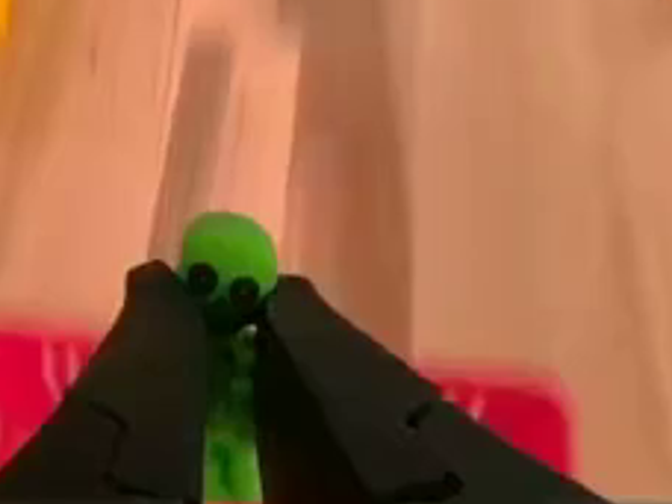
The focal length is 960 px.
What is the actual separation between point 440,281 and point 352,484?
25.8 centimetres

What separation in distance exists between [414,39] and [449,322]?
0.117 meters

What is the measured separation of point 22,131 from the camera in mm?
338

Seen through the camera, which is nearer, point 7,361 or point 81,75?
point 7,361

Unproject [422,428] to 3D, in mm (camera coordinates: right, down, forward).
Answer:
(6, 13, 73)

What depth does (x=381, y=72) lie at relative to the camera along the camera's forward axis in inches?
14.26

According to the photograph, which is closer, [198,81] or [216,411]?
[216,411]

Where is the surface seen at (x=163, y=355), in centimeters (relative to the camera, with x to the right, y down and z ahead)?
(-1.5, 0.9, 8.3)

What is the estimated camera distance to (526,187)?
0.342m

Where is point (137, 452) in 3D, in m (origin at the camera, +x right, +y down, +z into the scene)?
(-0.014, 0.014, 0.066)

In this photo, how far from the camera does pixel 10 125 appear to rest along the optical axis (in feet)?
1.110

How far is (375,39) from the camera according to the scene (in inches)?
14.57

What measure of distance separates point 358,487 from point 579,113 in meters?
0.313

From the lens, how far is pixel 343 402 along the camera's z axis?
0.077m

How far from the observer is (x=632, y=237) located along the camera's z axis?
33.6 cm

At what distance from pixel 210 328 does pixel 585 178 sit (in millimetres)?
275

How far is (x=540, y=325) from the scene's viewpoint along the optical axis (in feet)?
1.043

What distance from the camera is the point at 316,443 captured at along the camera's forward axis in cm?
7.4

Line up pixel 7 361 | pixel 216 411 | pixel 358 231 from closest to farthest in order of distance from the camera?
1. pixel 216 411
2. pixel 7 361
3. pixel 358 231

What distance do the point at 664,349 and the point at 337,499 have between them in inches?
10.51

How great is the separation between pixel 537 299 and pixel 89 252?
146 millimetres

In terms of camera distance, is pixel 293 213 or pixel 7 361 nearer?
pixel 7 361

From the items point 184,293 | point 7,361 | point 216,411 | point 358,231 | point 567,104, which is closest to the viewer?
point 216,411
